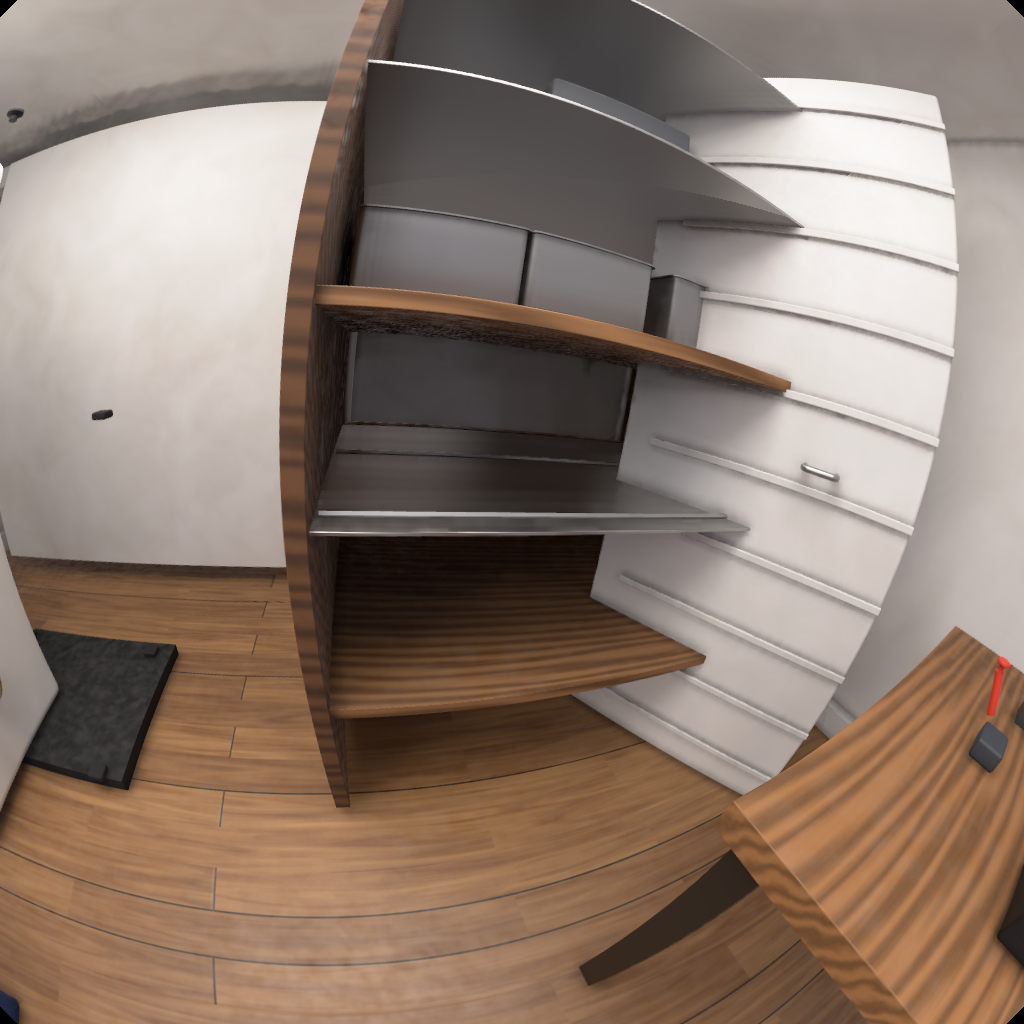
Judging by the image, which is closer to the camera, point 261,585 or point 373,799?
point 373,799

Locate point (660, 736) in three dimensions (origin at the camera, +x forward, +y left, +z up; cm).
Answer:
(127.6, -51.0, -77.2)

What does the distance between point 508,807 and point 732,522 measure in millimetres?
1013

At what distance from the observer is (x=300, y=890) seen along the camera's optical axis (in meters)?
0.660

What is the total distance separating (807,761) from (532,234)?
104.4cm

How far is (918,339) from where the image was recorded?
1.970 feet

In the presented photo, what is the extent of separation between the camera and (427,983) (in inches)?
19.96

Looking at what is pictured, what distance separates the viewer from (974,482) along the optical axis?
83.9cm

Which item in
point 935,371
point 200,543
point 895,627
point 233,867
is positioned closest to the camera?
point 935,371

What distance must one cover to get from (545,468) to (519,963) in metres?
1.341

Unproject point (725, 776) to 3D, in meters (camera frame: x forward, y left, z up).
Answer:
(1.111, -0.707, -0.876)

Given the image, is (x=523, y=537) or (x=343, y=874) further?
(x=523, y=537)

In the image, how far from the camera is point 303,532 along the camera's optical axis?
62.2cm

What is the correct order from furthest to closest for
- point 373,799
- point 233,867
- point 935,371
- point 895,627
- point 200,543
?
1. point 200,543
2. point 895,627
3. point 373,799
4. point 233,867
5. point 935,371

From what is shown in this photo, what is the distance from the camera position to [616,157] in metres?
0.679

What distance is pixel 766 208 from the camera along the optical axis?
706 millimetres

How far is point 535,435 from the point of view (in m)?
1.805

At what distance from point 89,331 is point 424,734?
7.448ft

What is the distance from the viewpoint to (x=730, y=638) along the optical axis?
3.530 ft

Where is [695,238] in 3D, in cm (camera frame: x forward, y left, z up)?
(93.5, -50.3, 74.9)

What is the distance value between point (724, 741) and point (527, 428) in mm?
1481

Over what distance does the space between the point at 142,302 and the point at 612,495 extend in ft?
6.826

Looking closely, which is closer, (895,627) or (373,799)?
(373,799)
